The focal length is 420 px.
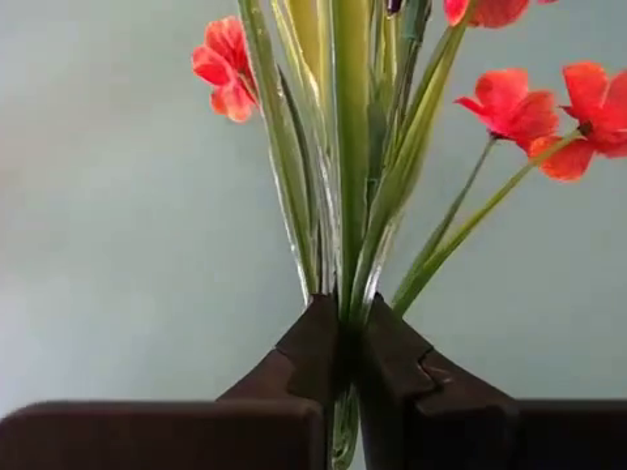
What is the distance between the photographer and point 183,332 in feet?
0.714

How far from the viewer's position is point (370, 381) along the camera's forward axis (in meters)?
0.077

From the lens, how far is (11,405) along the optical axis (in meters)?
0.223

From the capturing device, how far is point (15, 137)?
0.254m

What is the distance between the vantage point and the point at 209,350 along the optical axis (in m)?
0.214

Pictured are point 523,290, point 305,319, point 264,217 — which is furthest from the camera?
point 264,217

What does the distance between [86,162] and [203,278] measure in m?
0.102

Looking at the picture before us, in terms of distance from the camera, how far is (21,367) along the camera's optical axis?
0.227 meters

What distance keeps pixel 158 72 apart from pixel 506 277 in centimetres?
22.2

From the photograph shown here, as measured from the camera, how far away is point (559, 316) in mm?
195

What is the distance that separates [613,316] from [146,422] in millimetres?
218

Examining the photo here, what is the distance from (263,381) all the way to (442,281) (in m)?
0.159

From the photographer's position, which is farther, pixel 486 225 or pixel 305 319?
pixel 486 225

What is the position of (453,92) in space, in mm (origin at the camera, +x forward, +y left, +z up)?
(221, -73, 74)

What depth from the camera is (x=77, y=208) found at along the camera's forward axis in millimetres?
240

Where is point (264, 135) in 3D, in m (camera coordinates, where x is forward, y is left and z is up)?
(0.231, 0.027, 0.055)

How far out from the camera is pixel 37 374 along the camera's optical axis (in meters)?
0.225

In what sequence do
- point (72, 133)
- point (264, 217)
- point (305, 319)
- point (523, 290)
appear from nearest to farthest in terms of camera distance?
point (305, 319) < point (523, 290) < point (264, 217) < point (72, 133)

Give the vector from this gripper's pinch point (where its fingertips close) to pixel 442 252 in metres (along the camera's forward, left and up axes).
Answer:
(0.098, -0.056, 0.011)

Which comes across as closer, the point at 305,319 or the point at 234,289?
the point at 305,319

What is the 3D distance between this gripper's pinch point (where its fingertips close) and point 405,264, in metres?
0.107

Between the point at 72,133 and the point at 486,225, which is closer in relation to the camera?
the point at 486,225

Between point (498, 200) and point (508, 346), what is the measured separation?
70 mm

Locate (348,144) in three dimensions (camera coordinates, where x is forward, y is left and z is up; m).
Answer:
(0.095, -0.008, 0.020)

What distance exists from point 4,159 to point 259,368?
0.268 m

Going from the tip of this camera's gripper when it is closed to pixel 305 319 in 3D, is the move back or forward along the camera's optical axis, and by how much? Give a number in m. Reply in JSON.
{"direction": "back", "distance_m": 0.020}

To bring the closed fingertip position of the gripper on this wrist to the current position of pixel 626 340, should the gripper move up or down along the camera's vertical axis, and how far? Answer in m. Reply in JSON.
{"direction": "down", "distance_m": 0.027}
